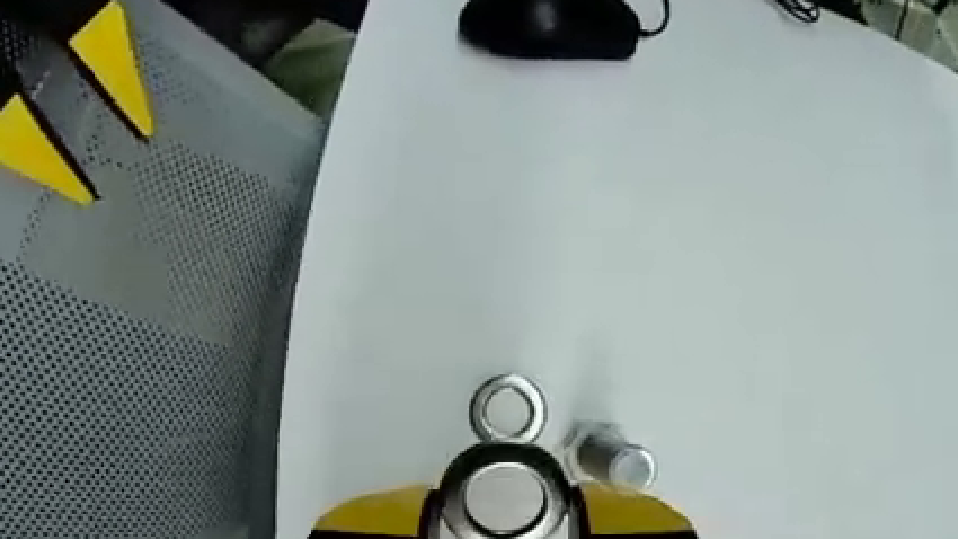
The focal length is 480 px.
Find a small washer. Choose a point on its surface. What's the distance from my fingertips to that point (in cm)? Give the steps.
Where the fingertips would meet: pixel (518, 476), depth ≈ 12.8 cm
Small washer: pixel (512, 382), depth ≈ 22.1 cm
Forward = object depth − fingertip depth = 22.1 − 12.8 = 9.3 cm
Right of the fingertips ≈ 0.5 cm
Down from the fingertips ≈ -0.8 cm
Total distance = √(forward² + right² + down²) = √(9.3² + 0.5² + (-0.8)²) = 9.3 cm
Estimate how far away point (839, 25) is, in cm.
28.1
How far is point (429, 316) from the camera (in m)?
0.232
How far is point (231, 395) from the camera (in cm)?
22.7
